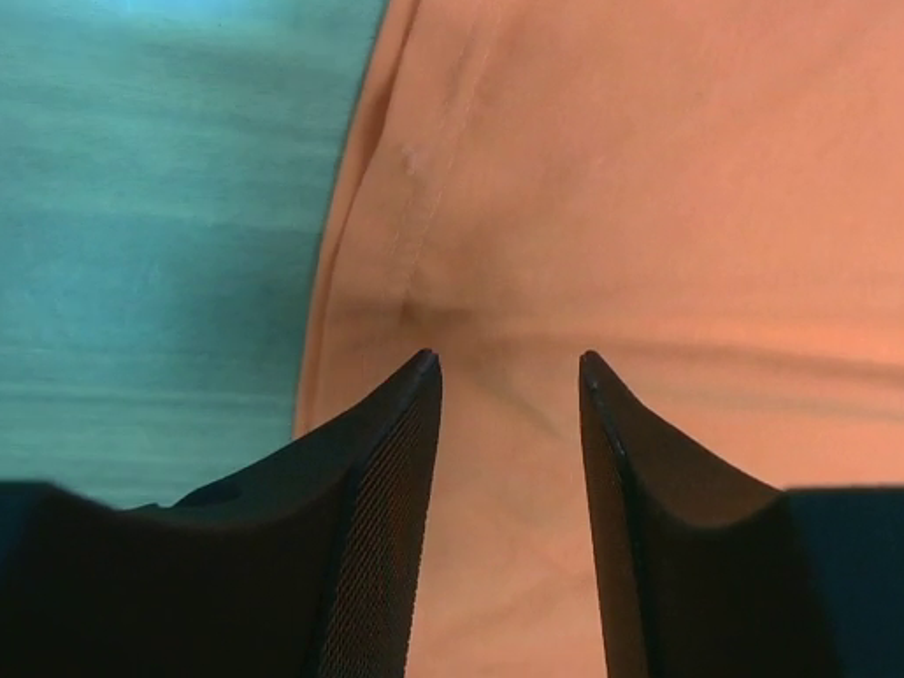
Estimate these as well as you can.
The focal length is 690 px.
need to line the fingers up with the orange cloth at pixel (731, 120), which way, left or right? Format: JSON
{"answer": "right"}
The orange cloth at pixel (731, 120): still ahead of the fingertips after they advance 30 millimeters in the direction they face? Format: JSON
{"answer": true}
